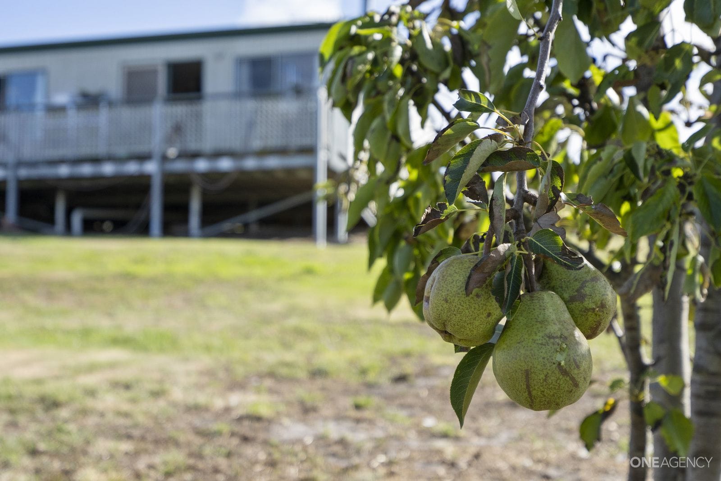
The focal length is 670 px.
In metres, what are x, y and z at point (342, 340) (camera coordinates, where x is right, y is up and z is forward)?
(-0.19, -1.03, 6.96)

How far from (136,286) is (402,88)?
25.8 ft

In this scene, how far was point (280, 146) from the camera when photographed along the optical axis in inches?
627

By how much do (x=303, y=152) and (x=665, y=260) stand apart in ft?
48.0

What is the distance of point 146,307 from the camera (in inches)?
325

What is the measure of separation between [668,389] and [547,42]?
5.31ft

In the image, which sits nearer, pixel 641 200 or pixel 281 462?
pixel 641 200

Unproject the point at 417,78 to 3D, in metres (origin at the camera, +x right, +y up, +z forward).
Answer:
(0.17, 0.48, 2.01)

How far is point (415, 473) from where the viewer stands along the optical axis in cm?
377

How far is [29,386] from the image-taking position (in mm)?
5160

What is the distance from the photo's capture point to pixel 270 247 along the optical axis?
1283 cm

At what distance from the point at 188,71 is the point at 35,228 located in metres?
5.99

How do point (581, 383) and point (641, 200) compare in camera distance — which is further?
point (641, 200)

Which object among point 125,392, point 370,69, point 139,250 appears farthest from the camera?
point 139,250

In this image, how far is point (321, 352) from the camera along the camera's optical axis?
21.1 ft

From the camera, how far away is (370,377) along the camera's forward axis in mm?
5703

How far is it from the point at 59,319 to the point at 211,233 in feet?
32.3

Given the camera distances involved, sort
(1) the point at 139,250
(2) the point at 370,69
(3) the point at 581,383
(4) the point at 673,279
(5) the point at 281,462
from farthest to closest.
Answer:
(1) the point at 139,250 → (5) the point at 281,462 → (4) the point at 673,279 → (2) the point at 370,69 → (3) the point at 581,383

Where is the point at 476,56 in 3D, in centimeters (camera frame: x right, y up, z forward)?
(34, 53, 194)

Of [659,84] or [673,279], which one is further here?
[673,279]

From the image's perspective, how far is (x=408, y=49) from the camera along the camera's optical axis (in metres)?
1.99

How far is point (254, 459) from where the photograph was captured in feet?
13.1

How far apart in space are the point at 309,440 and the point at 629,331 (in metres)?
2.35
